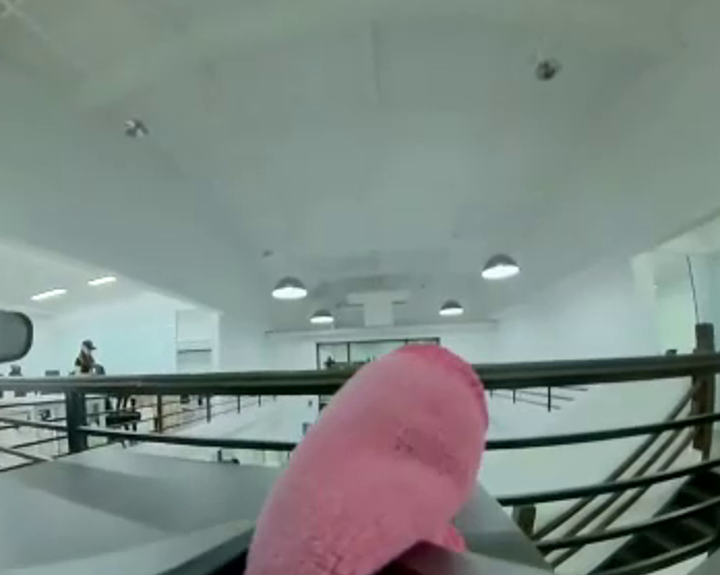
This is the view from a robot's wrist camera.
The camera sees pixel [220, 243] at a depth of 5167 mm.
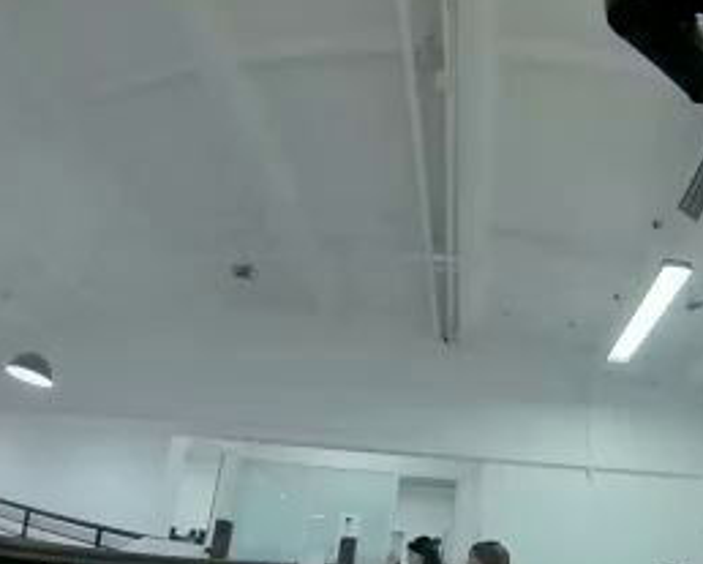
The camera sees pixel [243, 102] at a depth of 2790 mm.
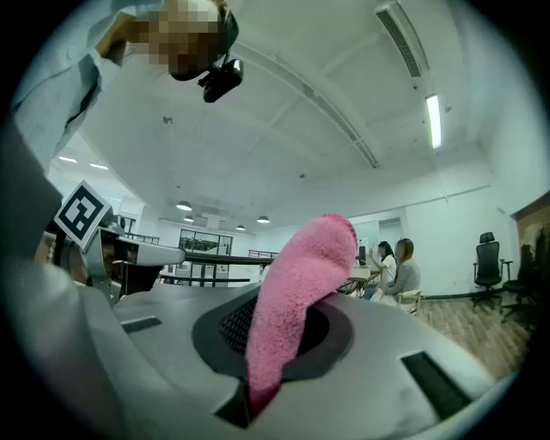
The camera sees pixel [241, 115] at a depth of 2239 mm.
